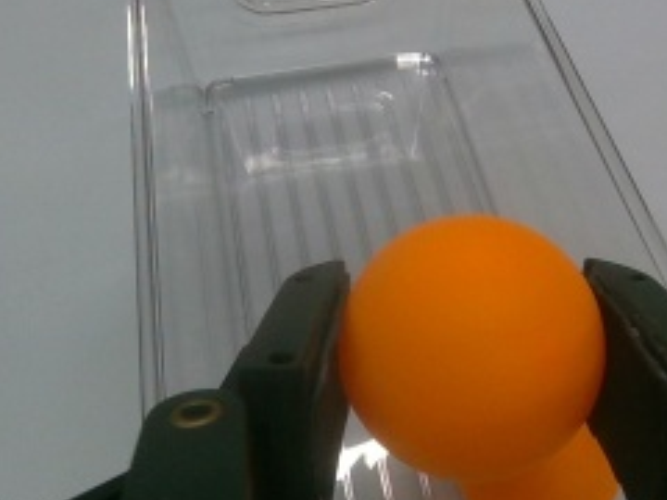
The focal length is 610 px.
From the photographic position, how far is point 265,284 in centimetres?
19.8

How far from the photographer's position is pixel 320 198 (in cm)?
21.3

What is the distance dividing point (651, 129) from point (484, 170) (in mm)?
69

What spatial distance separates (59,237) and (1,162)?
0.042 meters

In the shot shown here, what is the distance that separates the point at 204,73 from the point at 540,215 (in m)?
0.139

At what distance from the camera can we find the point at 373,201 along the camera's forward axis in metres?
0.211

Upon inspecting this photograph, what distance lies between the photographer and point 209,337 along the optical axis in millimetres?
190

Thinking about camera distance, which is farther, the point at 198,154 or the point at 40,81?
the point at 40,81

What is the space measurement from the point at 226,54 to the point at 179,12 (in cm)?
2.2

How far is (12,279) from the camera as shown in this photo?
210 mm

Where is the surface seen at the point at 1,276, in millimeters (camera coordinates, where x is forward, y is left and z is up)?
(211, 108, -9)

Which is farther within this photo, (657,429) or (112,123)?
(112,123)

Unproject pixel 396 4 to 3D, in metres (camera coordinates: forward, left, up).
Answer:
(0.261, -0.028, 0.105)

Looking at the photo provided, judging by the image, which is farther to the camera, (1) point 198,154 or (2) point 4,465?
(1) point 198,154

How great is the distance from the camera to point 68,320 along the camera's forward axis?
0.659 feet

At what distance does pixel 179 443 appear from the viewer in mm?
62

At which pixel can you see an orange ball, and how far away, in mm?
(471, 348), 69 mm

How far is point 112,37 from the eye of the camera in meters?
0.261
